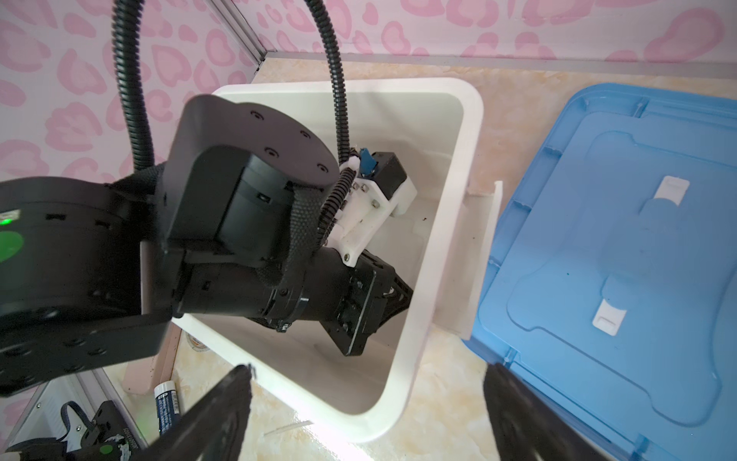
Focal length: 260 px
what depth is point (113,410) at Estimated at 42.9cm.
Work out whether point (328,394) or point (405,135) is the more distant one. The more distant is point (405,135).
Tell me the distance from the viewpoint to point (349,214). Close to 21.2cm.
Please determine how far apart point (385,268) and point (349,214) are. 5.1cm
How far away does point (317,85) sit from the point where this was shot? Close to 24.9cm.
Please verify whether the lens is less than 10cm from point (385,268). nope
